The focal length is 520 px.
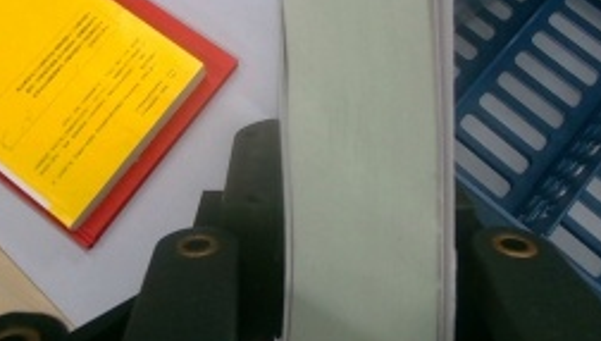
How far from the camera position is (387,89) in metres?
0.067

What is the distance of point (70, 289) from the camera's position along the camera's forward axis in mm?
363

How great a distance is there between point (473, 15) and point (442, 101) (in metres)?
0.380

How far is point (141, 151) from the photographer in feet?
1.207

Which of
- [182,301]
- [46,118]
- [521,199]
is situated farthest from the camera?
[521,199]

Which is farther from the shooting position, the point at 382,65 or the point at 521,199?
the point at 521,199

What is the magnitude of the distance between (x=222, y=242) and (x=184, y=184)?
1.032 feet

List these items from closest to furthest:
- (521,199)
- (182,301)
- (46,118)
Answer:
(182,301) → (46,118) → (521,199)

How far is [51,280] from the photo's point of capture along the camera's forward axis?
1.195 ft

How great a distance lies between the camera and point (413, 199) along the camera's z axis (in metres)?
0.069

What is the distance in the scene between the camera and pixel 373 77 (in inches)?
2.64

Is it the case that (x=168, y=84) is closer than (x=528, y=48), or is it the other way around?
(x=168, y=84)

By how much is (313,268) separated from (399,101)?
0.025 metres

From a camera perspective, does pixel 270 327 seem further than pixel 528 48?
No

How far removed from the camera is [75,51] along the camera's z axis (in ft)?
1.200

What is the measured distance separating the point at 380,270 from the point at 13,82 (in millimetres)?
371

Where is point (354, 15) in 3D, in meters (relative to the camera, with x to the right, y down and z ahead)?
(0.007, -0.020, 0.066)

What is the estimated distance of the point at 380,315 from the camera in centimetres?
7.1

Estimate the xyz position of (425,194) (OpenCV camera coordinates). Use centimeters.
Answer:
(1.6, 0.3, 6.9)

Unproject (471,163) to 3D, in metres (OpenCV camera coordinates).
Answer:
(0.125, -0.006, 0.390)

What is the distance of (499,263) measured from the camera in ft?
0.235

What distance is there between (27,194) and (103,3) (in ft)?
0.496
